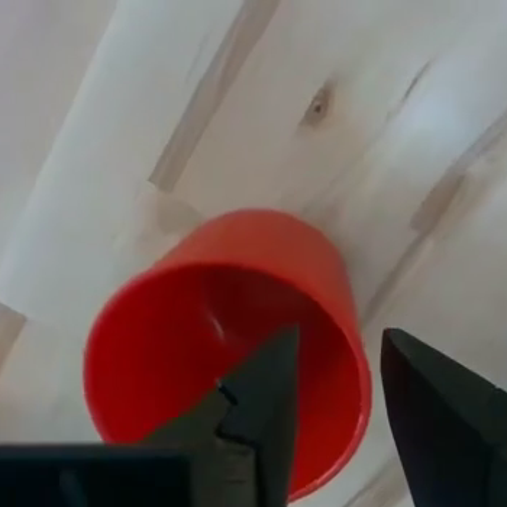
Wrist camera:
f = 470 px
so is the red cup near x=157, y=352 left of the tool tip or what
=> Yes.
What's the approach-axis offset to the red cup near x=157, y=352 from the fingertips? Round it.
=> Approximately 6 cm.
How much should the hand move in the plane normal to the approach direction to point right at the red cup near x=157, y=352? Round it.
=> 6 cm to the left; 4 cm down.
